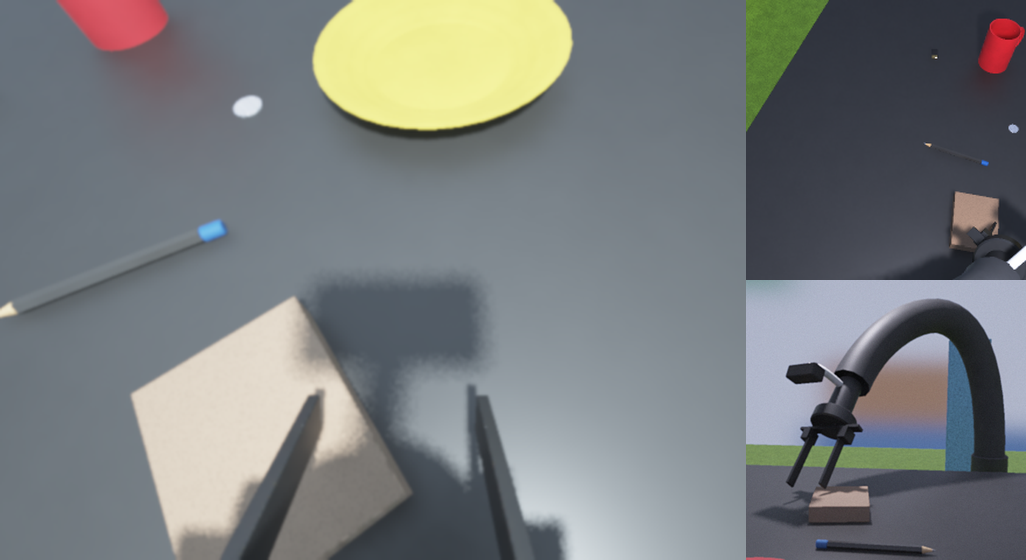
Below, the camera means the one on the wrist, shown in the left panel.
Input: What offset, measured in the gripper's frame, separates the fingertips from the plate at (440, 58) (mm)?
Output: right 24, up 187, forward 209
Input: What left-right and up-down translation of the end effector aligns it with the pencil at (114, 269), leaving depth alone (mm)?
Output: left 179, up 39
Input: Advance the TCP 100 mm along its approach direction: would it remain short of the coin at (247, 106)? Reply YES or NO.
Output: YES
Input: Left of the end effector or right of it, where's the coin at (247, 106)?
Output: left
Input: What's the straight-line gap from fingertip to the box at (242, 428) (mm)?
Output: 72
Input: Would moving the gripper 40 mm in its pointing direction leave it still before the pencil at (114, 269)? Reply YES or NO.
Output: YES
